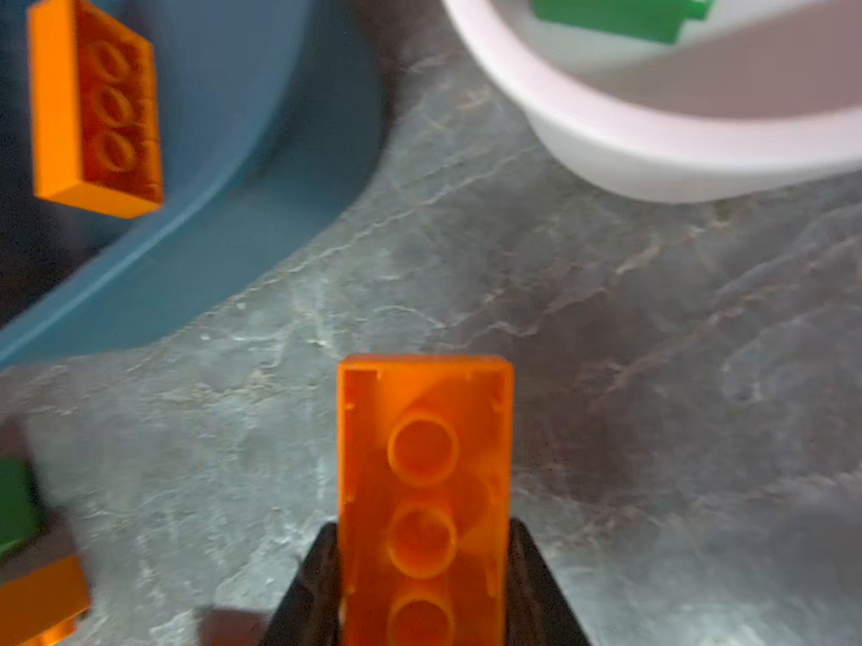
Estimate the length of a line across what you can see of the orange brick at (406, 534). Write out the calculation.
Physical span: about 3.0 cm
Opposite edges: (339, 534), (507, 534)
Span in the image = 507 - 339 = 168 px
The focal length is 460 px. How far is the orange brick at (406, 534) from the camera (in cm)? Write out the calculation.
Depth = focal length * physical span / span in the image = 460 * 3.0 / 168 = 8.2 cm
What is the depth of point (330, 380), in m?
0.15
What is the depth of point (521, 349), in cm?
12.9
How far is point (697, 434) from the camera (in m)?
0.11
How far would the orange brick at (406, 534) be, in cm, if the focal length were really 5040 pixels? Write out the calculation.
Depth = focal length * physical span / span in the image = 5040 * 3.0 / 168 = 90.0 cm
